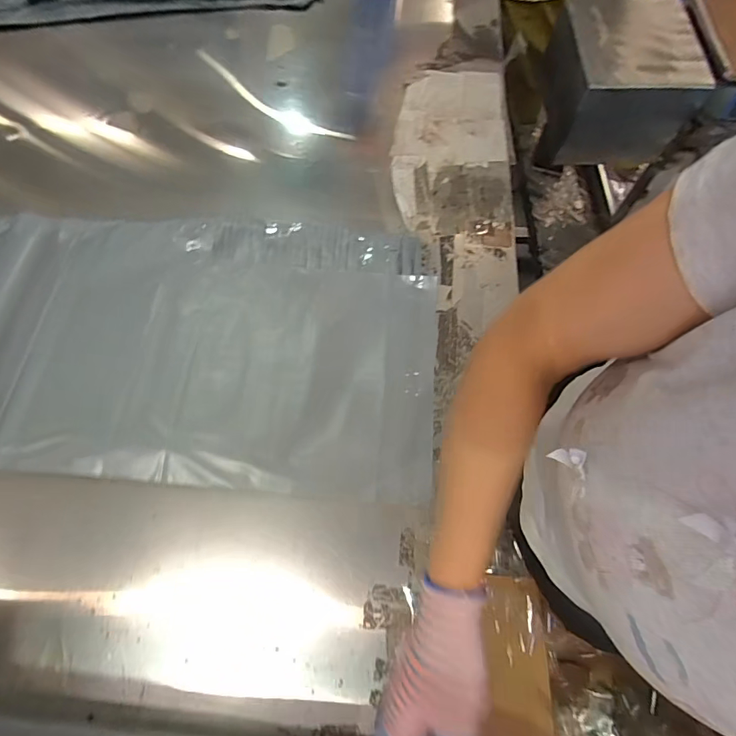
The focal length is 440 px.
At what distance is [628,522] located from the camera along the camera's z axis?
245mm

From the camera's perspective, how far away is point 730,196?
199 millimetres

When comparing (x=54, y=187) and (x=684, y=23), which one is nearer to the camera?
(x=684, y=23)

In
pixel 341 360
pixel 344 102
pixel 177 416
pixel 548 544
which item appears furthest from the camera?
pixel 344 102

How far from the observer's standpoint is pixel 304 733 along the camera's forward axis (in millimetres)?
431

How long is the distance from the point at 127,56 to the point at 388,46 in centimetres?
64.3

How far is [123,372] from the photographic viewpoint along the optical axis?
546 millimetres

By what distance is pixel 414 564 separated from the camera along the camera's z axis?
501 millimetres

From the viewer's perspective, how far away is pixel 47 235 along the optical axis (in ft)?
2.114

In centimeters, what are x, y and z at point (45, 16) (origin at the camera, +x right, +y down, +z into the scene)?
(-64.9, -70.1, 90.9)

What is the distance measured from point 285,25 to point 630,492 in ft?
3.601

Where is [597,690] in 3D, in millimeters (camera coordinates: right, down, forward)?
(366, 518, 685)

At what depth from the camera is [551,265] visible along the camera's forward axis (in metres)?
1.072

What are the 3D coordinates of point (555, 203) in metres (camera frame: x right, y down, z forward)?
(0.465, -0.406, 1.139)

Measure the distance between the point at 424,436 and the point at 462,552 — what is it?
242mm

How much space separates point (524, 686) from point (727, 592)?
34.1cm

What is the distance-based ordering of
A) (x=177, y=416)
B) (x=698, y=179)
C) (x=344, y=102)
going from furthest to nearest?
1. (x=344, y=102)
2. (x=177, y=416)
3. (x=698, y=179)

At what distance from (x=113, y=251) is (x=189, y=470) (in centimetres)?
35.8

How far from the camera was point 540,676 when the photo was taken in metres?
0.455

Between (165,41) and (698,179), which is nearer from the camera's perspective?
(698,179)

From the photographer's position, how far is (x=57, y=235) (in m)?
0.645

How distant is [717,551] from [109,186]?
227.0 centimetres

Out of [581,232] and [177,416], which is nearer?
[177,416]
